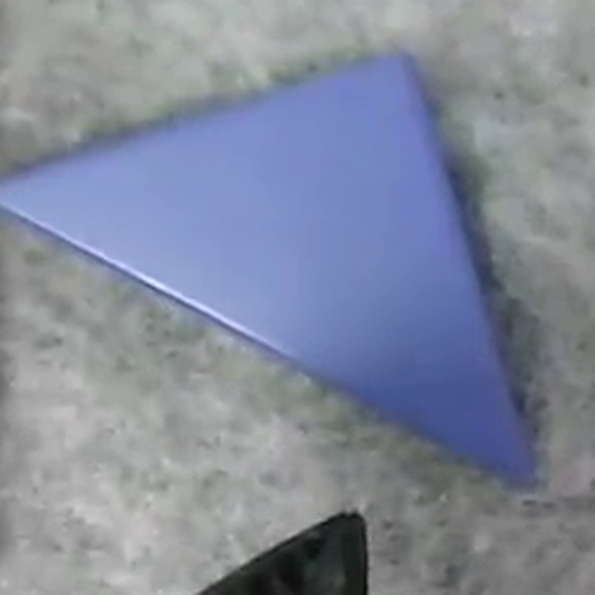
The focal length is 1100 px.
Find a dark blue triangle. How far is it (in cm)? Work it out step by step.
Position in the image: (297, 258)
Endpoints: (248, 339), (398, 56)
Span in the image = sqrt((398 - 248)^2 + (339 - 56)^2) = 320 px
Physical span: about 3.4 cm
Depth = focal length * physical span / span in the image = 1100 * 3.4 / 320 = 11.7 cm
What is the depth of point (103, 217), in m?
0.12
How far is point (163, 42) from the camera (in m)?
0.12
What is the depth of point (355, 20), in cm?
12.2
